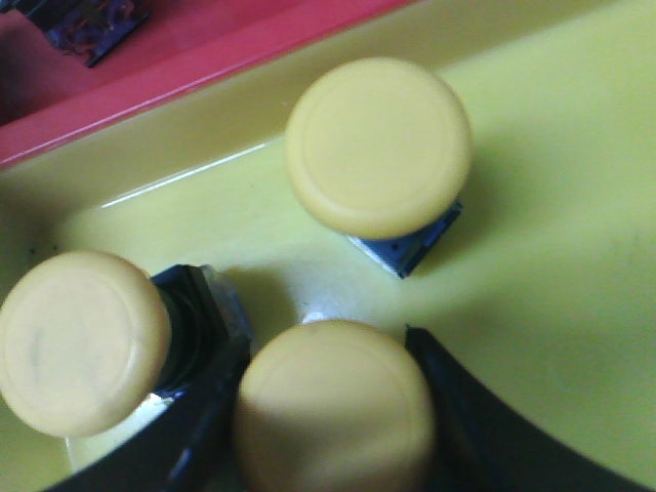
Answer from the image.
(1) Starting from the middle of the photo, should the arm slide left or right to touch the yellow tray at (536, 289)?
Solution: right
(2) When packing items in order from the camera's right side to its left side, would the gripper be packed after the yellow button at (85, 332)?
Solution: no
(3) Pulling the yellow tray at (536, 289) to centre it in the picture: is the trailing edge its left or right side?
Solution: right
